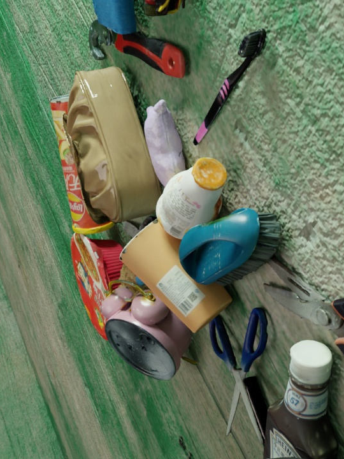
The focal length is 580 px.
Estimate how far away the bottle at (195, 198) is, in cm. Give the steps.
Edge pixels: (158, 220), (227, 173)
Real span across the view ≈ 8.7 cm
Span in the image = √((227 - 158)² + (220 - 173)²) = 83 px
Depth = focal length × real span / span in the image = 580 × 8.7 / 83 = 60.8 cm
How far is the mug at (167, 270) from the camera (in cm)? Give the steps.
Edge pixels: (136, 235), (215, 316)
Real span across the view ≈ 13.0 cm
Span in the image = √((215 - 136)² + (316 - 235)²) = 113 px
Depth = focal length × real span / span in the image = 580 × 13.0 / 113 = 66.7 cm
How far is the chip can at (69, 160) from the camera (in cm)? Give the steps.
Edge pixels: (50, 101), (97, 233)
Real span across the view ≈ 22.4 cm
Span in the image = √((97 - 50)² + (233 - 101)²) = 140 px
Depth = focal length × real span / span in the image = 580 × 22.4 / 140 = 92.8 cm
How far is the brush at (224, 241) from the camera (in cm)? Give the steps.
Edge pixels: (182, 267), (281, 227)
Real span across the view ≈ 10.4 cm
Span in the image = √((281 - 182)² + (267 - 227)²) = 107 px
Depth = focal length × real span / span in the image = 580 × 10.4 / 107 = 56.4 cm
